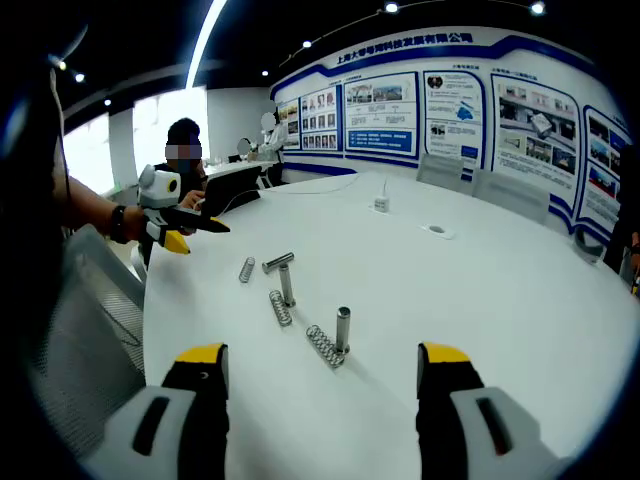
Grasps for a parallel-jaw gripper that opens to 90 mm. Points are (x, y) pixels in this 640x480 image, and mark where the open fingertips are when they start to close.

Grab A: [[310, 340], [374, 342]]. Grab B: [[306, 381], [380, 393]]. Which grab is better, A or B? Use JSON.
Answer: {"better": "A", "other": "misses"}

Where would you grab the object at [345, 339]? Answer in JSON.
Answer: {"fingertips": [[315, 349], [353, 312]]}

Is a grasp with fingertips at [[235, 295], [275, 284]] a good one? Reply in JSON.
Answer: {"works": false, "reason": "misses"}

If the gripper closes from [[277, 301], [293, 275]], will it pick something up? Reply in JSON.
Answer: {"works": true}

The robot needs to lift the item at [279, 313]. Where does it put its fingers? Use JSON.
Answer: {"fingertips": [[264, 294], [309, 285]]}

